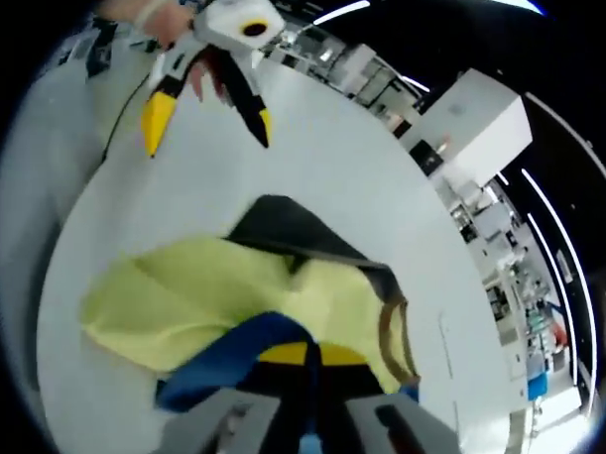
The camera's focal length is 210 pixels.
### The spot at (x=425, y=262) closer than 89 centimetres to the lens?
Yes.

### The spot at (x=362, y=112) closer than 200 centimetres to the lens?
Yes.

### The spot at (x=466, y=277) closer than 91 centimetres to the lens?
Yes.

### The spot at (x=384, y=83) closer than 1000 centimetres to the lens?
Yes.

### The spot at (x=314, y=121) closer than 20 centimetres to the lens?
No.

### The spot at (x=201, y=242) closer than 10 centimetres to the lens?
No.

